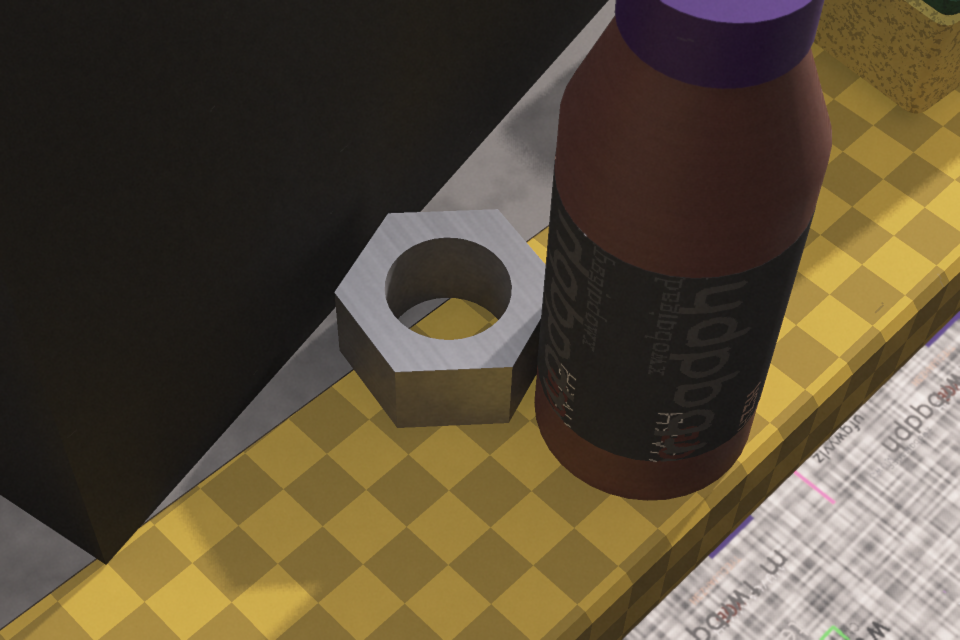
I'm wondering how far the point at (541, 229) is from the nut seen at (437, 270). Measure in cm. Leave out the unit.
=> 3.1
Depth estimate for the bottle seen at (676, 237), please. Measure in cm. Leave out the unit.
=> 25.6
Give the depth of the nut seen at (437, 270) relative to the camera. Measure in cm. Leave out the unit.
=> 34.1
